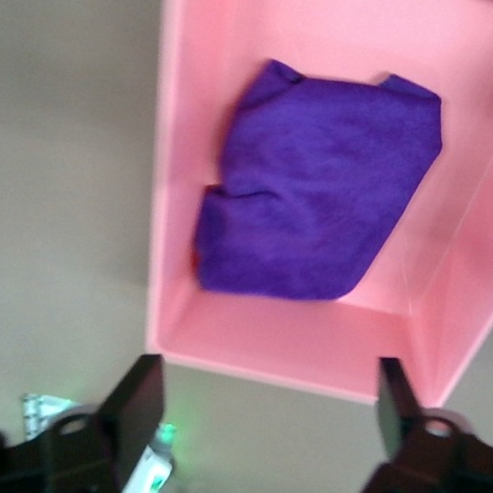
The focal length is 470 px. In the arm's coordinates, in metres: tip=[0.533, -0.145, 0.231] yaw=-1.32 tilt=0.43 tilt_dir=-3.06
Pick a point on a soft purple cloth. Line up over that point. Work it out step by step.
Soft purple cloth: pixel (328, 158)
Where the gripper would land: (309, 138)
Offset right in the picture ≈ 0.015 m
Offset up in the picture ≈ -0.016 m
Picture right, in the arm's axes = (cos(yaw), sin(yaw)) = (cos(-1.32), sin(-1.32)) = (0.248, -0.969)
Picture up, in the arm's axes = (-sin(yaw), cos(yaw)) = (0.969, 0.248)
Move = offset right · picture right + offset up · picture up = 0.015 · (0.248, -0.969) + (-0.016) · (0.969, 0.248) = (-0.012, -0.019) m
Target = tip + move = (0.533, -0.145) + (-0.012, -0.019) = (0.521, -0.164) m
Distance to move = √((-0.012)² + (-0.019)²) = 0.022 m
Lined up already (within 0.02 m)? 0.022 ≥ 0.02, so no
